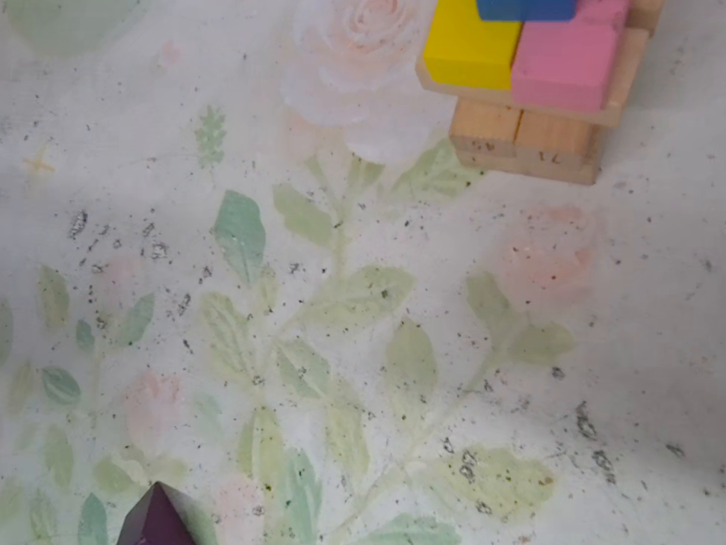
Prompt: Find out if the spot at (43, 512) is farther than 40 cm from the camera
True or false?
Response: false

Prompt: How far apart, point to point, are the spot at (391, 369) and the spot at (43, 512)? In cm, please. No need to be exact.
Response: 23 cm

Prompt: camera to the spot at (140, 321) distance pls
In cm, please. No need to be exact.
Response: 30 cm

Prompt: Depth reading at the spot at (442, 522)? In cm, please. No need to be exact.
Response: 21 cm

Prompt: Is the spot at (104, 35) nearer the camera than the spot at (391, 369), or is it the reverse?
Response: the spot at (391, 369)

